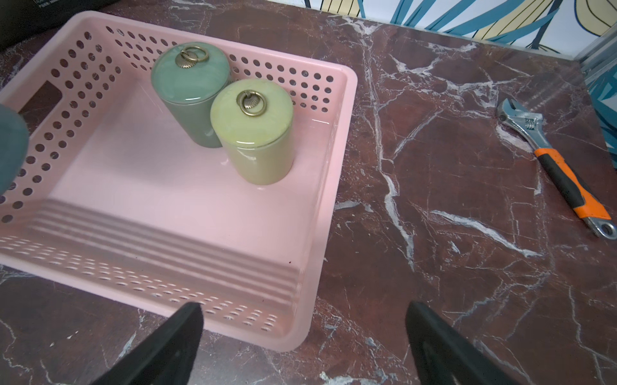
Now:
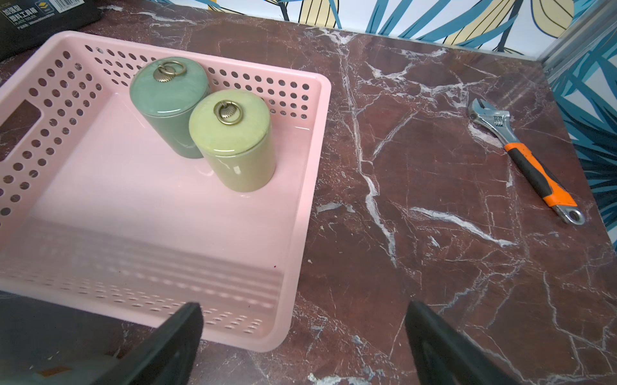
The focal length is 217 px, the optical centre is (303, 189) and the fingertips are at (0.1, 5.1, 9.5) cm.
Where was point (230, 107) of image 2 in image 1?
[253, 97]
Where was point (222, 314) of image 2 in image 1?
[238, 308]
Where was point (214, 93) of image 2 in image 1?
[236, 82]
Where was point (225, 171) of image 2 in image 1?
[244, 163]
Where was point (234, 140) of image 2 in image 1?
[256, 132]
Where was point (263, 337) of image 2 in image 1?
[282, 337]
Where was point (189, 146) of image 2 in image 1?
[207, 134]
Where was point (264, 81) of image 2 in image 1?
[287, 71]
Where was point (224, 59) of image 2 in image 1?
[246, 46]
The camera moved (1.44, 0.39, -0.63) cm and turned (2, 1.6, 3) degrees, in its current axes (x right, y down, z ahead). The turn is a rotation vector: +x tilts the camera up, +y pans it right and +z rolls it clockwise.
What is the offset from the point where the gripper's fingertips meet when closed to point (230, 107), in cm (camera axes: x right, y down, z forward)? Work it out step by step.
In image 1: (253, 97)
Lens distortion: small
Corrected for the turn = (253, 97) rotated by (-2, -1.6, -3) degrees = (243, 108)
Parallax in x = 243 - 230 = 13 px
Pixels from centre = 243 - 303 = -60 px
Depth = (focal length * move right - pixels from centre * move ahead) / parallax = (217 * 1.44 - (-60) * (-0.63)) / 13 = (312.48 - 37.8) / 13 = 274.68 / 13 = 21.1 cm
Right of the camera ≈ -7.1 cm
Down from the camera ≈ -7.5 cm
Offset = (right, down, depth) - fingertips = (-7.1, -7.5, 21.1) - (0.1, 5.1, 9.5) = (-7.2, -12.6, 11.6) cm
If I closed now, would that point be between the fingertips? no
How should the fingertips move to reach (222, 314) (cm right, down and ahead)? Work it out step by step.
In image 1: (238, 308)
Lens distortion: small, but non-square pixels can throw off triangulation
Estimated depth ≈ 19.9 cm
Right of the camera ≈ -7.4 cm
Down from the camera ≈ 10.7 cm
Offset = (right, down, depth) - fingertips = (-7.4, 10.7, 19.9) - (0.1, 5.1, 9.5) = (-7.5, 5.6, 10.4) cm
If I closed now, would that point be between the fingertips? no
